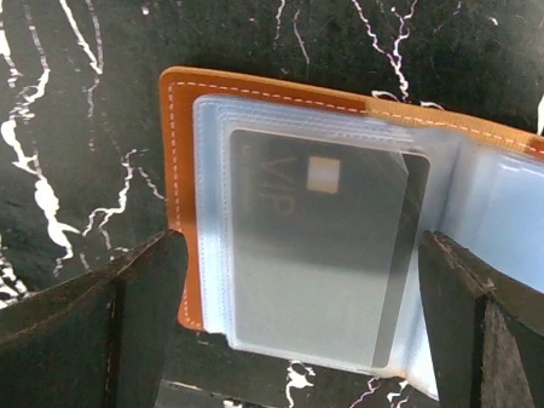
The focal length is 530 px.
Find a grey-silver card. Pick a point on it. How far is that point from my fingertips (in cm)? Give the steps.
Where the fingertips would meet: pixel (298, 243), depth ~ 14.9 cm
Grey-silver card: pixel (327, 196), depth ~ 14.8 cm
Ahead = object depth - fingertip depth = 14.8 - 14.9 = -0.1 cm
Right of the fingertips ~ 0.8 cm
Down from the fingertips ~ -1.3 cm
Total distance = sqrt(ahead**2 + right**2 + down**2) = sqrt((-0.1)**2 + 0.8**2 + (-1.3)**2) = 1.5 cm
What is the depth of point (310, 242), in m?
0.157
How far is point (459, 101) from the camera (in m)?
0.136
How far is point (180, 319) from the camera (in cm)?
19.8
